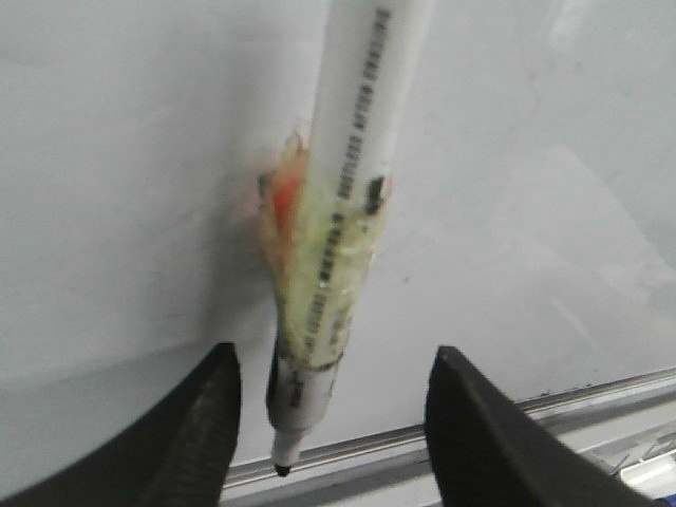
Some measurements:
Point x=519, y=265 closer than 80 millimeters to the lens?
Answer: No.
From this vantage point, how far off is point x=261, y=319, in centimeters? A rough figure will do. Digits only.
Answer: 13
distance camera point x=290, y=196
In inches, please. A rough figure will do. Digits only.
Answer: 4
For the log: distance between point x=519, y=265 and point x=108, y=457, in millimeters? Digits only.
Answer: 127
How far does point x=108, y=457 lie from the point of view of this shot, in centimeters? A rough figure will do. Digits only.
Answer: 7
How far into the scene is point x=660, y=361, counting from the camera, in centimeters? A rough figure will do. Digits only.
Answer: 26
